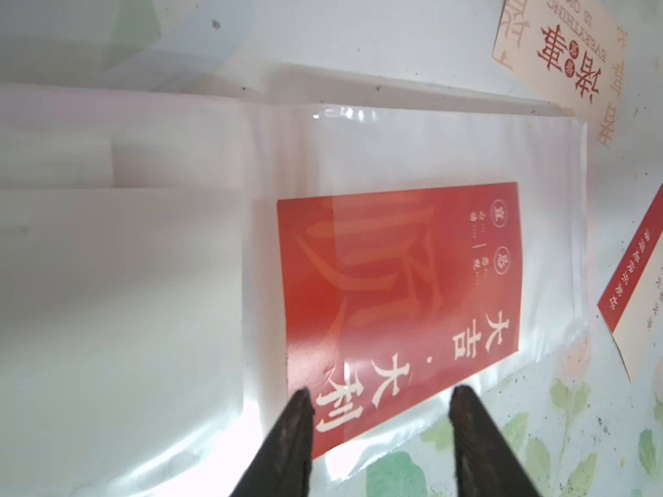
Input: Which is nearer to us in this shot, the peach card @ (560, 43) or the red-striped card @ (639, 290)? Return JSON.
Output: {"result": "peach card"}
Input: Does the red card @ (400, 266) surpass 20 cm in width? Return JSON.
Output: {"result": false}
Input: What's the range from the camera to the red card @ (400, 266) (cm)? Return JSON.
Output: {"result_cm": 16.8}
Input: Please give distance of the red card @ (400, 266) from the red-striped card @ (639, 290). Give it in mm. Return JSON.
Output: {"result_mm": 269}
